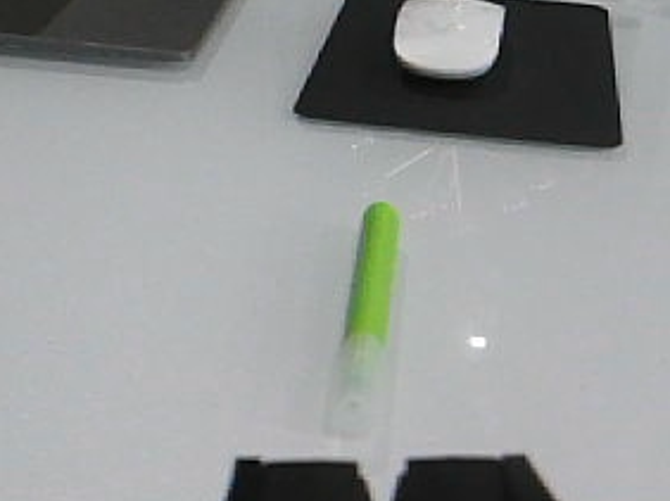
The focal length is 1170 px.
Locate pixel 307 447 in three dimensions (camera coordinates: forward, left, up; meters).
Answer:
(0.373, 0.009, -0.063)

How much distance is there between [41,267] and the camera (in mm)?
456

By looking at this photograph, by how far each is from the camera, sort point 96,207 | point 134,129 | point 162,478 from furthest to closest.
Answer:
point 134,129
point 96,207
point 162,478

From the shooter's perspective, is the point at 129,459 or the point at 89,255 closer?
the point at 129,459

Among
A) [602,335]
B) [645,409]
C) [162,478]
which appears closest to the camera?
[162,478]

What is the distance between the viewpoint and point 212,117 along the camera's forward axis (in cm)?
57.8

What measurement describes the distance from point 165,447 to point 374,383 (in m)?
0.075

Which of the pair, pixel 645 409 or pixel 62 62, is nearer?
pixel 645 409

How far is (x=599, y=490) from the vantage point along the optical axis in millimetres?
360

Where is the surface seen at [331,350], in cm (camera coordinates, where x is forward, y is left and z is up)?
(41.8, 0.1, -3.6)

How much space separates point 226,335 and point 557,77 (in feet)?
0.953

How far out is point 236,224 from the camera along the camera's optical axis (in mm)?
490

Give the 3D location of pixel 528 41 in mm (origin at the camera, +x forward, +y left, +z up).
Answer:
(678, -113, 122)

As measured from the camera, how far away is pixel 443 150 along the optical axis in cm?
55.4

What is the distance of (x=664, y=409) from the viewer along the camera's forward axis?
1.297 ft

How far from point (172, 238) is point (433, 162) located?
0.444 ft

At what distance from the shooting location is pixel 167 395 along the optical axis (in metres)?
0.392

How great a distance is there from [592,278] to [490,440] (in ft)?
0.367

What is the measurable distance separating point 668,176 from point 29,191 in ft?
0.949

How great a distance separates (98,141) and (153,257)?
4.25 inches

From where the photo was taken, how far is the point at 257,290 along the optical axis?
0.449 metres

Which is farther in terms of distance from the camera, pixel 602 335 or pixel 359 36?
pixel 359 36

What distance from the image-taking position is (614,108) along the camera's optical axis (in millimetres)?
599
